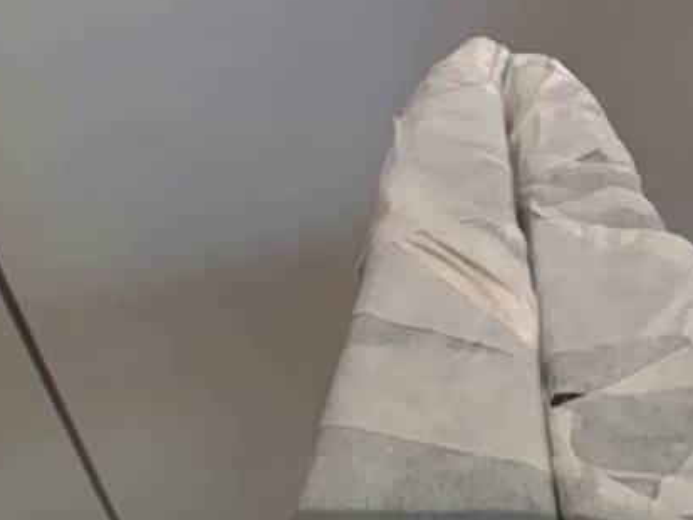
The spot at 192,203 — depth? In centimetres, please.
46.9 centimetres, roughly.

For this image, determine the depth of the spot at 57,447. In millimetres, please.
Roughly 578 millimetres from the viewpoint.

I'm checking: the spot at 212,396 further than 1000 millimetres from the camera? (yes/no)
No.

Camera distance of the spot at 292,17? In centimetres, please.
Roughly 40.4 centimetres.

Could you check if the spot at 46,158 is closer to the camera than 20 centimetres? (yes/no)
No.

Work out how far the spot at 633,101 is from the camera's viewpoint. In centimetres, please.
It's 52.5 centimetres away.

